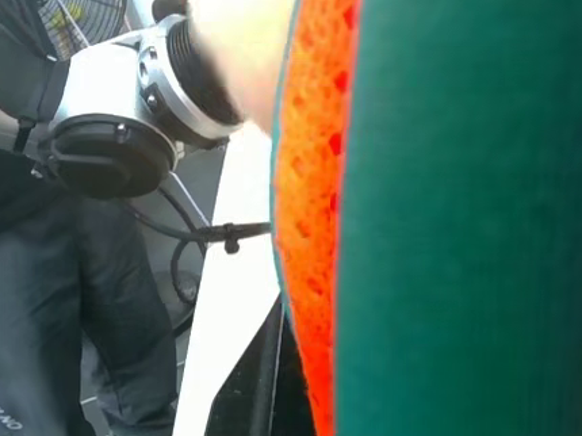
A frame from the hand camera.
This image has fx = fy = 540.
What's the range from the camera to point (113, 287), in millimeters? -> Roughly 796 millimeters.
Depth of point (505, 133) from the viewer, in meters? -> Roughly 0.045 meters.
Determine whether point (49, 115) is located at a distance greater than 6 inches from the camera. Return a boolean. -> True
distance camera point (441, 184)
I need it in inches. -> Roughly 1.8 inches.
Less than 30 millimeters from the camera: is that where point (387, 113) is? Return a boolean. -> False
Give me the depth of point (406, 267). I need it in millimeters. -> Roughly 48 millimeters.
